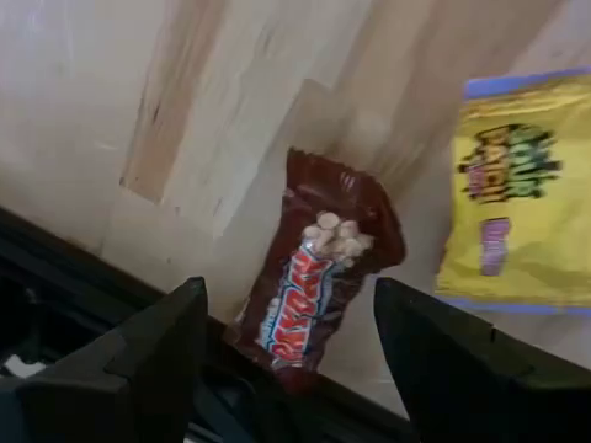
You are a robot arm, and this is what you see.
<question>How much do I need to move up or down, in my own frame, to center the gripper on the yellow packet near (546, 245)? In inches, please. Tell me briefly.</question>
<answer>Estimate: 0.5 inches up.</answer>
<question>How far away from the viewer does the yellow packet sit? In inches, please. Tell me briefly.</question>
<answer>About 4.2 inches.</answer>
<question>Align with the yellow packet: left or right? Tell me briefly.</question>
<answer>Right!</answer>
